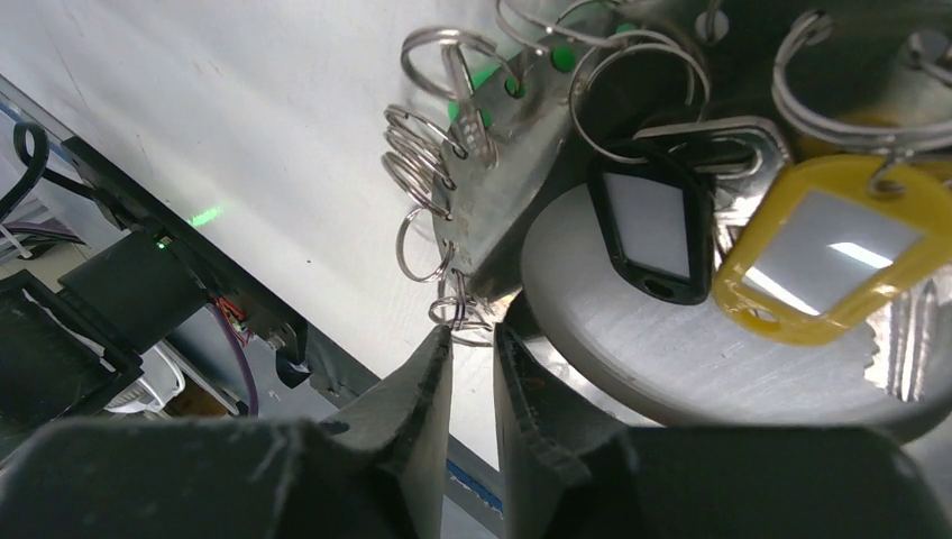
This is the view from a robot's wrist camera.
Q: If a pan meant to centre the yellow tag @ <838, 246> went the right way but far too far, which edge of the view would the yellow tag @ <838, 246> drift toward, right or left?
A: left
Q: To carry the yellow tag @ <838, 246> over to the black-framed tag @ <652, 199>, should the arm head toward the left side of the frame?
A: yes
Q: In standard image coordinates, is the x value of the black-framed tag @ <652, 199> less than half the image width?
A: no
